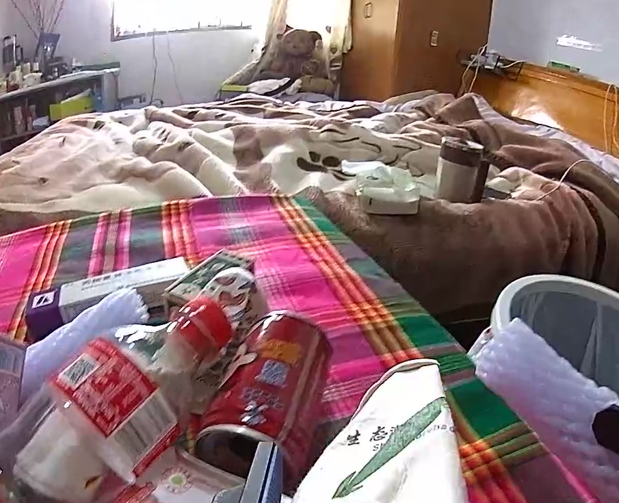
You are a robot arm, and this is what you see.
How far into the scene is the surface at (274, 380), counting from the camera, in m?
0.174
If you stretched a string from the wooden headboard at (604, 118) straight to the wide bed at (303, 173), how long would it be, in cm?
122.5
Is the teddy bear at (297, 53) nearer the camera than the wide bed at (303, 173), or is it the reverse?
wide bed
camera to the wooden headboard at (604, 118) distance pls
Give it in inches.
48.3
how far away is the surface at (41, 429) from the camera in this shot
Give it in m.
0.168
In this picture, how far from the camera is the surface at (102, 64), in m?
2.227
